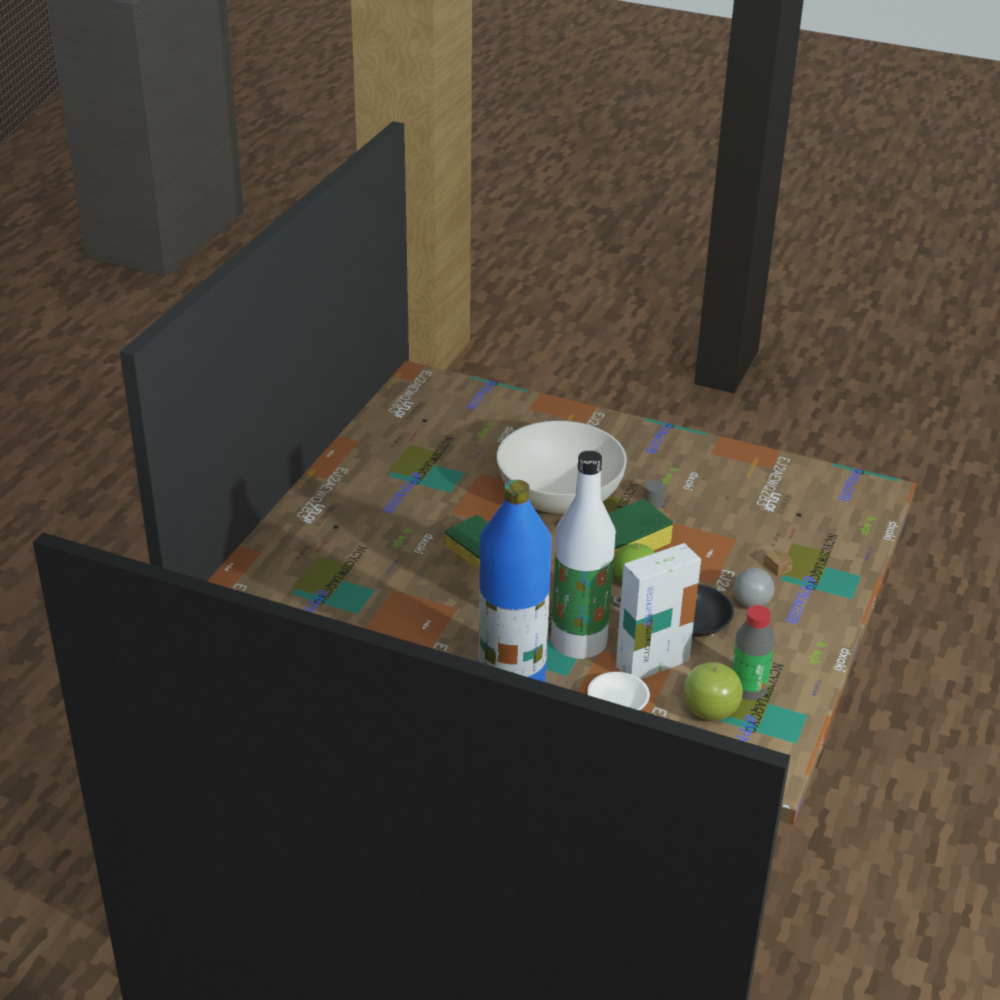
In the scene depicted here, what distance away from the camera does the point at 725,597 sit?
7.329ft

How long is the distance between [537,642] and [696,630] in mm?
270

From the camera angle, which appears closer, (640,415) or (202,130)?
(640,415)

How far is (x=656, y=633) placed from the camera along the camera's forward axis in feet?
6.89

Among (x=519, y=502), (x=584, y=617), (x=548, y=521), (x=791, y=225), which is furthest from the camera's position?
(x=791, y=225)

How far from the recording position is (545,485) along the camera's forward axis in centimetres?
247.4

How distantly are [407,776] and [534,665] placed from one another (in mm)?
282

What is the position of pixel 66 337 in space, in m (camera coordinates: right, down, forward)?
(-1.175, -0.441, 4.405)

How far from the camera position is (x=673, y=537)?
7.815 ft

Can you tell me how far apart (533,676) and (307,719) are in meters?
0.34

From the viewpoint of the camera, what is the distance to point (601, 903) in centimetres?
184.8

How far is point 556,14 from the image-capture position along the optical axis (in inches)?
254.13

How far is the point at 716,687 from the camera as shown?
80.08 inches

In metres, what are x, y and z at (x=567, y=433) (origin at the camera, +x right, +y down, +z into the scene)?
(0.104, -0.102, 2.503)

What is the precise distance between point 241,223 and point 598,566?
3.16 metres

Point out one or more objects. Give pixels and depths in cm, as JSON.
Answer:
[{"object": "bottle", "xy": [515, 586], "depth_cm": 198.4}, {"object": "block", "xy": [778, 562], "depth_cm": 230.5}]

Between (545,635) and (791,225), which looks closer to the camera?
(545,635)

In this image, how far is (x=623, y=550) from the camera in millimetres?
2268
